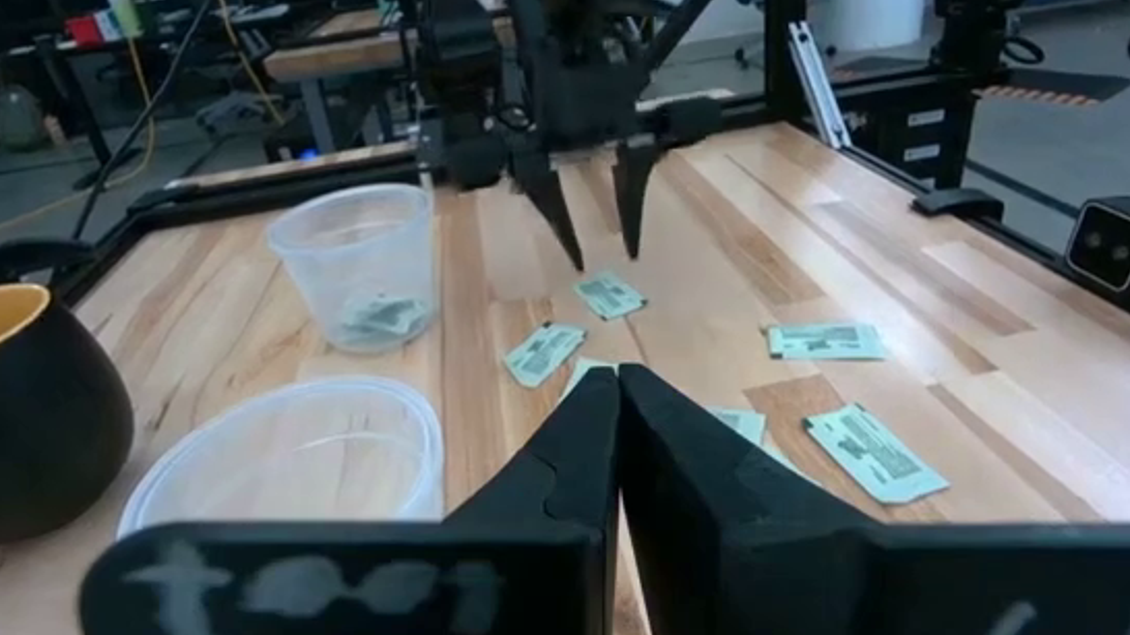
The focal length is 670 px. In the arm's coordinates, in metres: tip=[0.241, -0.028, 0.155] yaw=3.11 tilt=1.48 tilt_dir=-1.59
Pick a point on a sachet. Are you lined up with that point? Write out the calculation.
Sachet: at (375, 321)
Going straight down, the gripper lands: below the picture
Offset right in the picture ≈ -0.150 m
Offset up in the picture ≈ 0.293 m
Picture right, in the arm's axes = (cos(yaw), sin(yaw)) = (cos(3.11), sin(3.11)) = (-1.000, 0.032)
Picture up, in the arm's axes = (-sin(yaw), cos(yaw)) = (-0.032, -1.000)
Move = offset right × picture right + offset up × picture up = -0.150 × (-1.000, 0.032) + 0.293 × (-0.032, -1.000) = (0.141, -0.298) m
Goal = tip + move = (0.241, -0.028) + (0.141, -0.298) = (0.382, -0.326) m
Length of the move = √(0.141² + (-0.298)²) = 0.330 m
Lined up (within 0.02 m)? 0.330 ≥ 0.02, so no
